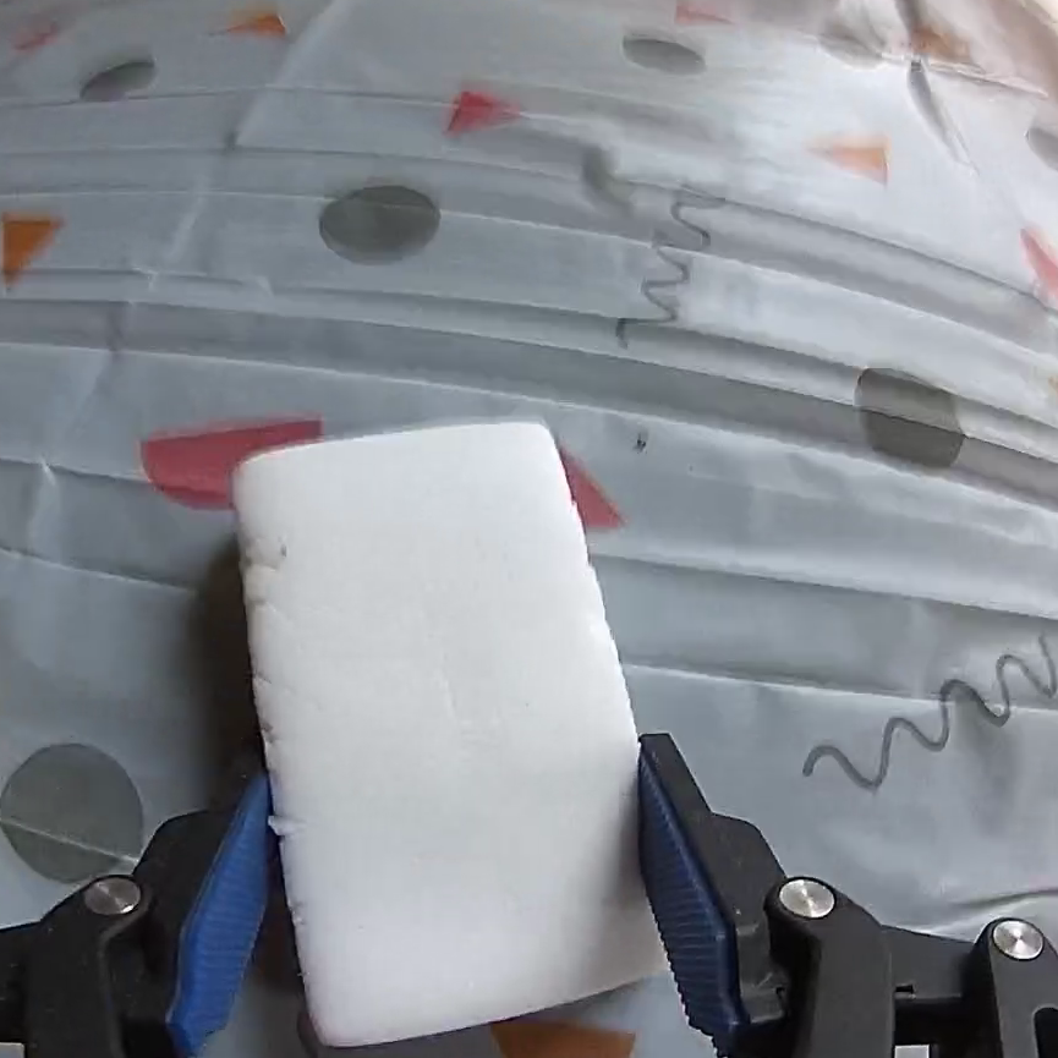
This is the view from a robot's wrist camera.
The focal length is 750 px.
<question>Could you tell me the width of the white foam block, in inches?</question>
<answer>2.2 in</answer>
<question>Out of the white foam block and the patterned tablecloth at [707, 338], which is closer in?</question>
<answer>the white foam block</answer>
